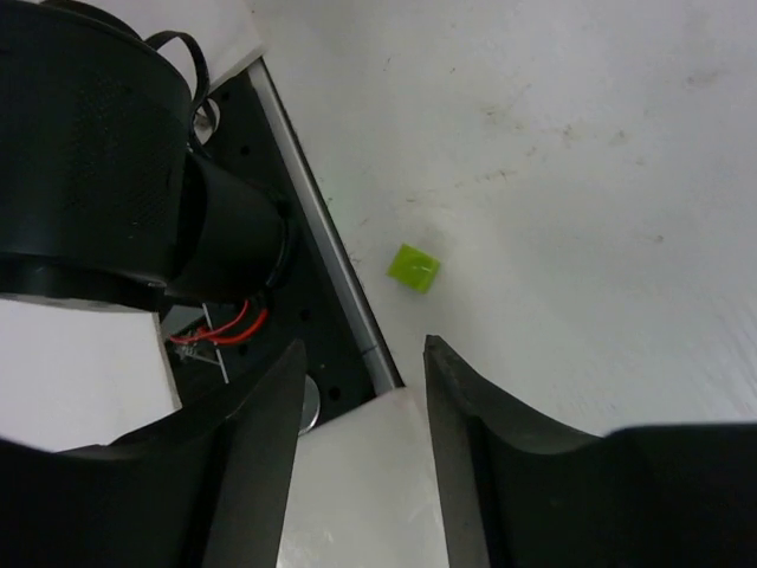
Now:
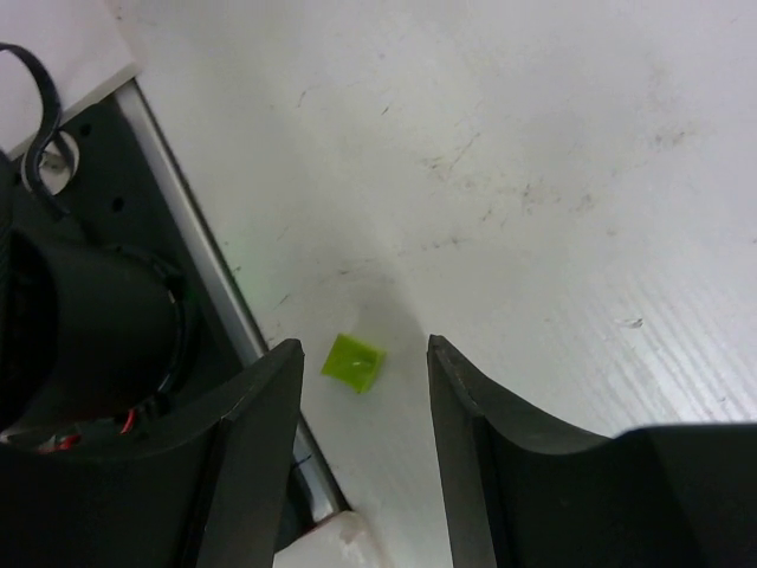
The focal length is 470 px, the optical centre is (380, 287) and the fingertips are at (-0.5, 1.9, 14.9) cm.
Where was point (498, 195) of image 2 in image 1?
[542, 135]
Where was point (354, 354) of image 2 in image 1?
[414, 260]
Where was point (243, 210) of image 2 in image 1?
[336, 153]
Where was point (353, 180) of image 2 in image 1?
[423, 127]
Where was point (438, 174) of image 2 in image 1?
[493, 120]
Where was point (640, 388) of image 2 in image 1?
[659, 296]
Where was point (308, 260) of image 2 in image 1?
[384, 191]
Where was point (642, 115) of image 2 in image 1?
[678, 60]
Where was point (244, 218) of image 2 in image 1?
[337, 160]
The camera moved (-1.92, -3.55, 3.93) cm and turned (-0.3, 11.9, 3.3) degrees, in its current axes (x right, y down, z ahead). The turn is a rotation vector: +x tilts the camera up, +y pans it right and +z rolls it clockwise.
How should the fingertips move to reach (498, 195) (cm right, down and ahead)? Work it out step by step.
In image 1: (542, 135)
Lens distortion: small
Corrected for the turn = (542, 135) rotated by (0.3, -11.9, -3.3) degrees = (430, 133)
Shift in x = 430 − 498 = -68 px
Pixels from centre = 430 − 380 = 50 px
Depth = (focal length × move right − pixels from centre × move ahead) / shift = (470 × (-1.92) − 50 × 3.93) / (-68) = (-902.4 − 196.5) / (-68) = -1098.9 / (-68) = 16.2 cm
Right of the camera = (x − centre x) × depth / focal length = (498 − 380) × 16.2 / 470 = 4.1 cm
Down from the camera = (y − centre y) × depth / focal length = (195 − 287) × 16.2 / 470 = -3.2 cm
Offset = (right, down, depth) − fingertips = (4.1, -3.2, 16.2) − (-0.5, 1.9, 14.9) = (4.6, -5.1, 1.3) cm
Between the fingers? no
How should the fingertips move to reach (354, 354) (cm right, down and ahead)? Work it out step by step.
In image 1: (414, 260)
Lens distortion: small
Corrected for the turn = (414, 260) rotated by (0.3, -11.9, -3.3) degrees = (314, 258)
Shift in y = 258 − 354 = -96 px
Pixels from centre = 258 − 287 = -29 px
Depth = (focal length × move down − pixels from centre × move ahead) / shift = (470 × (-3.55) − (-29) × 3.93) / (-96) = (-1668.5 − (-113.97)) / (-96) = -1554.53 / (-96) = 16.2 cm
Right of the camera = (x − centre x) × depth / focal length = (354 − 380) × 16.2 / 470 = -0.9 cm
Down from the camera = (y − centre y) × depth / focal length = (354 − 287) × 16.2 / 470 = 2.3 cm
Offset = (right, down, depth) − fingertips = (-0.9, 2.3, 16.2) − (-0.5, 1.9, 14.9) = (-0.4, 0.4, 1.3) cm
Between the fingers? maybe
